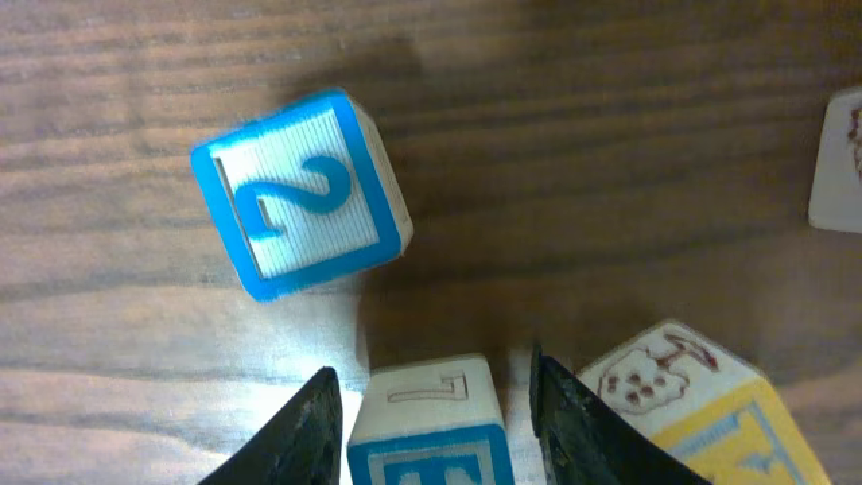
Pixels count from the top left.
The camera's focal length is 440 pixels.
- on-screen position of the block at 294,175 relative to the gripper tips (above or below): Above
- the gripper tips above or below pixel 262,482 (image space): Above
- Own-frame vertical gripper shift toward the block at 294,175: Up
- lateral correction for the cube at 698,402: Right: 0.05 metres
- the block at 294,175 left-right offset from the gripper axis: Left: 0.02 metres
